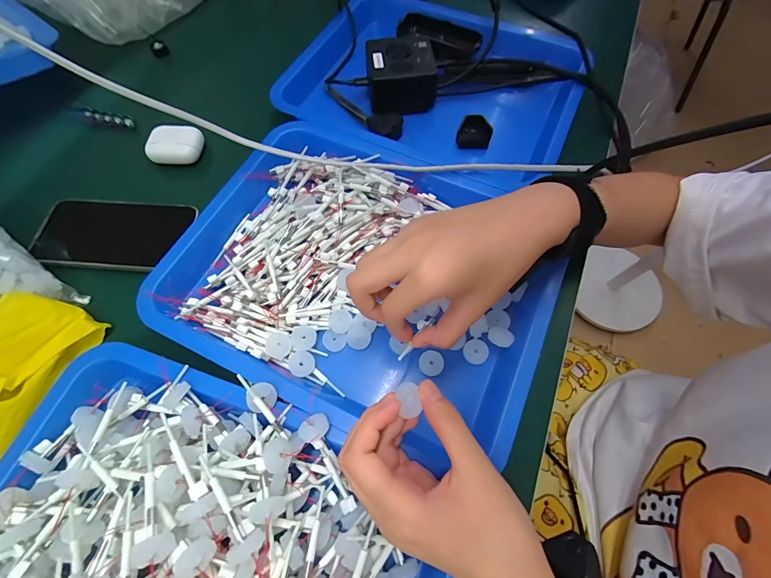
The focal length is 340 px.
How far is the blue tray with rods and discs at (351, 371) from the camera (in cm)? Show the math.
Endpoints: (144, 278), (523, 409)
Actual span ≈ 37.5 cm
Span in the image = √((523 - 144)² + (409 - 278)²) = 401 px
Distance from the camera = focal length · actual span / span in the image = 340 · 37.5 / 401 = 31.8 cm
